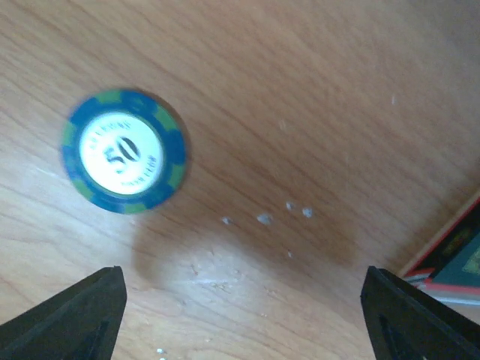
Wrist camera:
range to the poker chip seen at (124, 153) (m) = 0.095
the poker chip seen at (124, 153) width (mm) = 40
